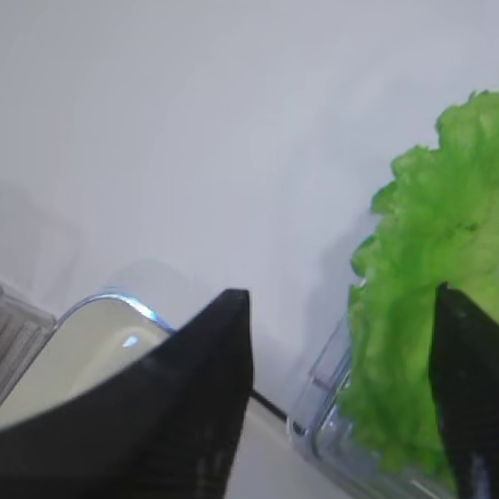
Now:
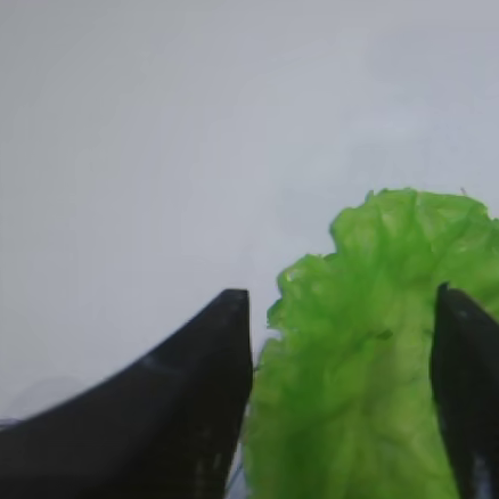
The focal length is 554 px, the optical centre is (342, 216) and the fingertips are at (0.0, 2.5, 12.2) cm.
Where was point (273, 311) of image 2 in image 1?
[387, 192]
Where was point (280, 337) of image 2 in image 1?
[394, 214]
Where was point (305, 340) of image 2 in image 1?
[411, 221]
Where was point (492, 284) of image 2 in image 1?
out of view
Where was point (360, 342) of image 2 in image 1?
[452, 230]
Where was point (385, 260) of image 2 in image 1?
[479, 158]
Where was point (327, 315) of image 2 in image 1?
[428, 202]
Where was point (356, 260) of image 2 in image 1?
[455, 155]
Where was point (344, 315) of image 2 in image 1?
[442, 203]
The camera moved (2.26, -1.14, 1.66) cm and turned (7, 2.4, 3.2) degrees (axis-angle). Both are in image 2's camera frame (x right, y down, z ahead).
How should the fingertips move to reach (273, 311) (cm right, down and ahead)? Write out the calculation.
Same point in image 1: (387, 192)
Lens distortion: small
Corrected for the turn = (387, 192) rotated by (-7, -2.4, -3.2) degrees = (364, 258)
Disparity in x = 364 - 273 = 91 px
Pixels from centre = 364 - 342 = 22 px
Depth = (focal length · move right - pixels from centre · move ahead) / disparity = (554 · 2.26 - 22 · 1.66) / 91 = (1252.04 - 36.52) / 91 = 1215.52 / 91 = 13.4 cm
Right of the camera = (x - centre x) · depth / focal length = (273 - 342) · 13.4 / 554 = -1.7 cm
Down from the camera = (y - centre y) · depth / focal length = (311 - 216) · 13.4 / 554 = 2.3 cm
Offset = (right, down, depth) - fingertips = (-1.7, 2.3, 13.4) - (0.0, 2.5, 12.2) = (-1.7, -0.2, 1.2) cm
Would the fingertips close on that exact spot? maybe
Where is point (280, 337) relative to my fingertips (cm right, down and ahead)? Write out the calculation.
Same point in image 1: (394, 214)
Lens distortion: small
Corrected for the turn = (394, 214) rotated by (-7, -2.4, -3.2) degrees = (373, 280)
Disparity in x = 373 - 280 = 93 px
Pixels from centre = 373 - 342 = 31 px
Depth = (focal length · move right - pixels from centre · move ahead) / disparity = (554 · 2.26 - 31 · 1.66) / 93 = (1252.04 - 51.46) / 93 = 1200.58 / 93 = 12.9 cm
Right of the camera = (x - centre x) · depth / focal length = (280 - 342) · 12.9 / 554 = -1.4 cm
Down from the camera = (y - centre y) · depth / focal length = (337 - 216) · 12.9 / 554 = 2.8 cm
Offset = (right, down, depth) - fingertips = (-1.4, 2.8, 12.9) - (0.0, 2.5, 12.2) = (-1.4, 0.3, 0.7) cm
Would the fingertips close on that exact spot? maybe
